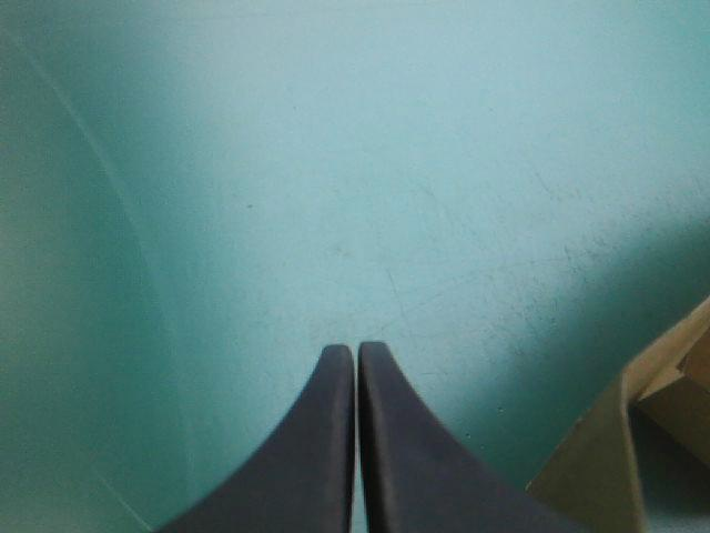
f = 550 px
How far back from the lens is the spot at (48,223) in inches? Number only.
14.6
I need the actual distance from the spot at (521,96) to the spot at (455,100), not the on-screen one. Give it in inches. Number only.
2.4
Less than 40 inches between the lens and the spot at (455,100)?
yes
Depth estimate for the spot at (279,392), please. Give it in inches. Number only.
13.6
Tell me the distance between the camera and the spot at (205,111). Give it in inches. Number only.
16.9
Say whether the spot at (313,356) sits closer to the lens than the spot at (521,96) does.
yes
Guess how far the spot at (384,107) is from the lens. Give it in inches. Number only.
17.9
